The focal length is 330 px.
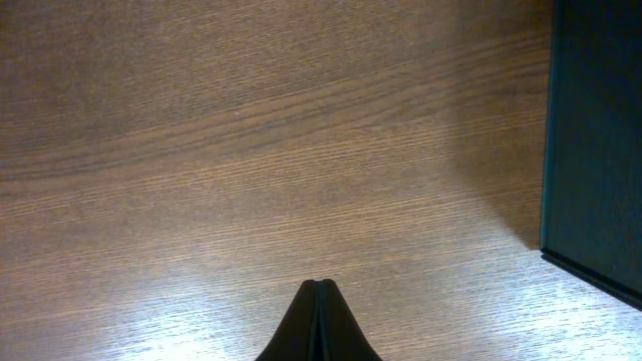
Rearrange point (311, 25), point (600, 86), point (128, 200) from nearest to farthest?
1. point (600, 86)
2. point (311, 25)
3. point (128, 200)

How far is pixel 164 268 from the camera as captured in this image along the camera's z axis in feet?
0.810

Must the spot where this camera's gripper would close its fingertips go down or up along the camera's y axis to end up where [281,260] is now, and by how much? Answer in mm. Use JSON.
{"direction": "down", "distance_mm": 24}

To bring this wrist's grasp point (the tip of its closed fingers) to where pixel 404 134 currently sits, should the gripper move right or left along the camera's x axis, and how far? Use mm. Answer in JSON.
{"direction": "right", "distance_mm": 58}

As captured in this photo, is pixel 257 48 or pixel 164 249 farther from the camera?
pixel 164 249

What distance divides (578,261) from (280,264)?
0.633 feet

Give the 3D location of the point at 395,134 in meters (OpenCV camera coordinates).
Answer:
(0.051, -0.032, 0.225)

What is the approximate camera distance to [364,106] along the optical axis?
22.4 cm

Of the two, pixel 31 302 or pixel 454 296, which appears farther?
pixel 31 302

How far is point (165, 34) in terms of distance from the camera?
22.6 cm

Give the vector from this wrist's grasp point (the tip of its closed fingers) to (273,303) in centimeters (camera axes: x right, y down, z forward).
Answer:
(-3.5, 5.8, 14.9)

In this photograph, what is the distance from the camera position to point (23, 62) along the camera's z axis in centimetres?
23.5

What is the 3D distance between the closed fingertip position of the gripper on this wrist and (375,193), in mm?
143

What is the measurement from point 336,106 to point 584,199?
16.1 cm

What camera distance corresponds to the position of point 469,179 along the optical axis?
0.225 m

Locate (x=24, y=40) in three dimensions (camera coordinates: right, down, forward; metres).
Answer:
(-0.215, -0.102, 0.233)

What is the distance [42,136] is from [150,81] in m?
0.095

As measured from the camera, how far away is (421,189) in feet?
0.747

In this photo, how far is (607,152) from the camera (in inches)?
6.73

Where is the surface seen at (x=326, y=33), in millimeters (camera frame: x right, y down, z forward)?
(3, -100, 220)

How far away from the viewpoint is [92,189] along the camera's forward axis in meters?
0.243

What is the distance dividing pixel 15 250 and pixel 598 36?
41.8 cm

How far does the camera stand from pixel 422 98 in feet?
0.724

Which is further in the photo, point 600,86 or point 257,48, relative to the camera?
point 257,48

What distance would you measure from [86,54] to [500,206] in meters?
0.313

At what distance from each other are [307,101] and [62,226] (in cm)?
21.1

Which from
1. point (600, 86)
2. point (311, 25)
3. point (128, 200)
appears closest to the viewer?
point (600, 86)
